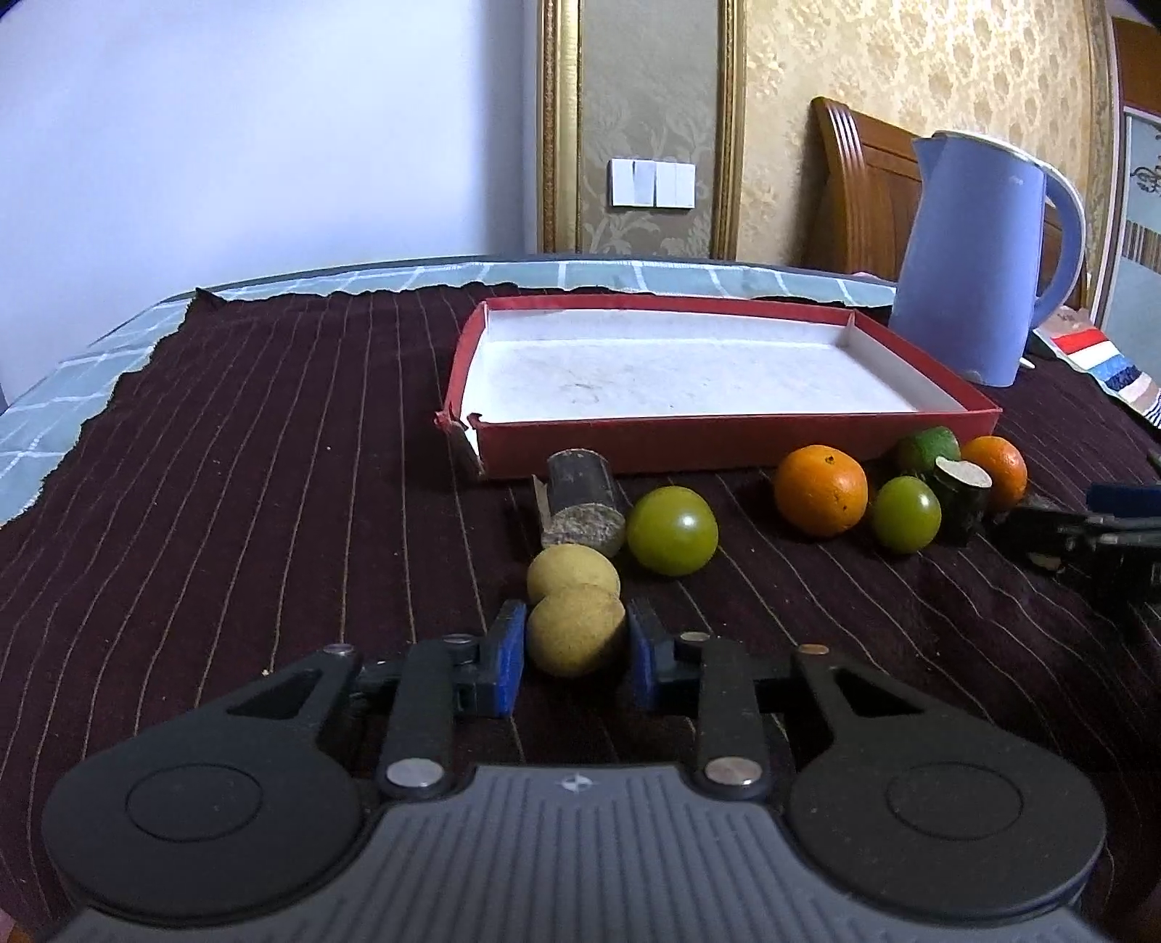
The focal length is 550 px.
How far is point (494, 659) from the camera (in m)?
0.111
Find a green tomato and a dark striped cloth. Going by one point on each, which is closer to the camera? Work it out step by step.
Green tomato: pixel (671, 532), depth: about 19.1 cm
Dark striped cloth: pixel (263, 499), depth: about 23.6 cm
Comparison: 19.1 < 23.6
Closer: green tomato
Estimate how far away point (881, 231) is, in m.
1.011
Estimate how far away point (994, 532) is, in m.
0.219
